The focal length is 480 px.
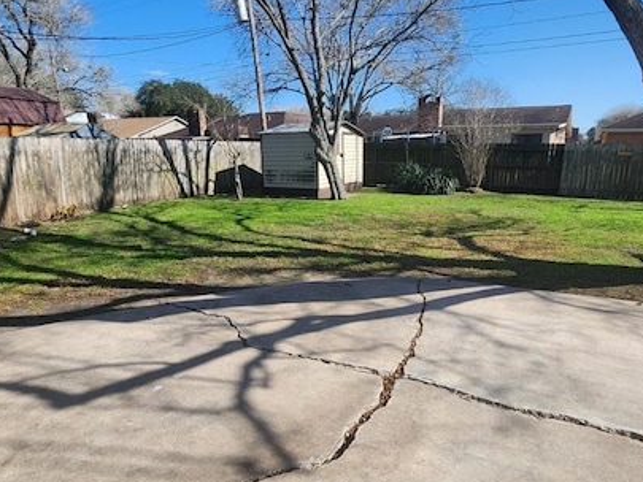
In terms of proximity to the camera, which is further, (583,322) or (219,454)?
(583,322)

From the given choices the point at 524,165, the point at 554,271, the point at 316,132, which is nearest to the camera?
the point at 554,271

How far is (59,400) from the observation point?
8.56 feet

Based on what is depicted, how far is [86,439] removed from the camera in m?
2.24

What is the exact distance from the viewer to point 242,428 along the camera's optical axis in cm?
229

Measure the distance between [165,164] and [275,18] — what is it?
495 centimetres

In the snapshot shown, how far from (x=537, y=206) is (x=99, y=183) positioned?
1069 centimetres

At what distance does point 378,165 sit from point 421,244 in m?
11.9

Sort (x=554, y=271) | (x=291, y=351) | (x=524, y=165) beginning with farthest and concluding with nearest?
(x=524, y=165), (x=554, y=271), (x=291, y=351)

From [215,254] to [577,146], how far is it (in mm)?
12994

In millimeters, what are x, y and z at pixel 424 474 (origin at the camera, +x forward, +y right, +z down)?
(1922, 424, 955)

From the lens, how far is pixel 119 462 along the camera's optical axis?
2069 millimetres

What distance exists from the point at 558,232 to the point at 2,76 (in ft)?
111

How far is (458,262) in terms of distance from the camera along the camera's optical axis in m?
5.92

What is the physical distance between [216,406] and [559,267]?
4.60 m

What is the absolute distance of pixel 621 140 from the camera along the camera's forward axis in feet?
95.4

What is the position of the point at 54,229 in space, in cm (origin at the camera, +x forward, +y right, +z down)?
(899, -480, -21)

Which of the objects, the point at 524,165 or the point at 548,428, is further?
the point at 524,165

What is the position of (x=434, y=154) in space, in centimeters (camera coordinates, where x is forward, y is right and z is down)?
(1735, 416, -317)

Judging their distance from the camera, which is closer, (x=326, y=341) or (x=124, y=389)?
(x=124, y=389)

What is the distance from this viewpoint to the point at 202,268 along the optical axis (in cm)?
581

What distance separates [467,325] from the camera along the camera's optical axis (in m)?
3.63

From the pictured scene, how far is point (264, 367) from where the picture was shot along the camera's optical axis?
9.70 ft
